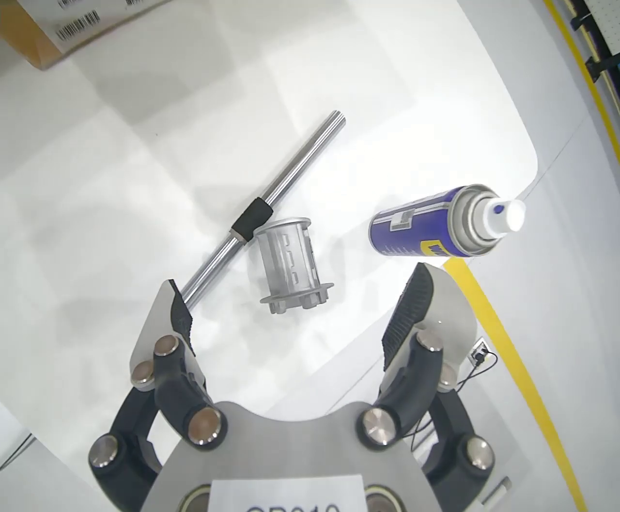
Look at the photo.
The scene depth at the rod seen at <286, 180> is 21 cm.
Of the spool seen at <290, 264> and the spot at pixel <432, 187>, the shallower in depth is the spool seen at <290, 264>.
Seen from the camera, of the spot at pixel <54, 220> and the spot at pixel <337, 360> the further one is the spot at pixel <337, 360>.
Depth-wise, the spot at pixel <527, 467> exceeds the spot at pixel <80, 462> by 102 cm.
Measured in 3D, the distance from the spot at pixel <391, 61> to the spool seen at <290, 264> is 24 cm.
The spot at pixel <391, 61> appears at a camera distance of 23 cm.
